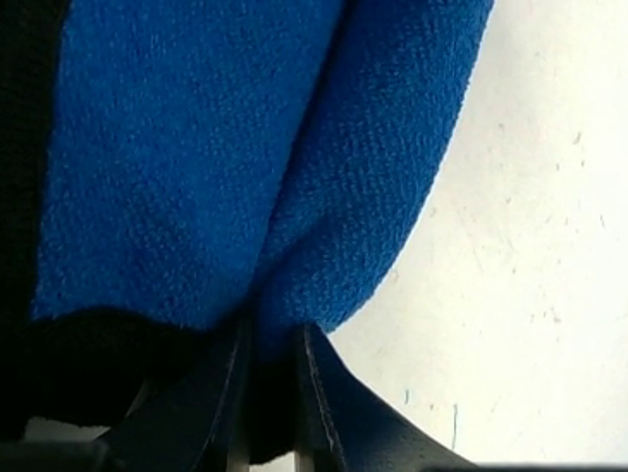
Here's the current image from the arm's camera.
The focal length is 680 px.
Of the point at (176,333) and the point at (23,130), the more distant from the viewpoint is the point at (176,333).
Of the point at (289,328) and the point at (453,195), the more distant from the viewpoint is the point at (453,195).
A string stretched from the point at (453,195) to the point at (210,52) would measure 114 mm.
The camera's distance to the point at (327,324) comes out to 147 mm.
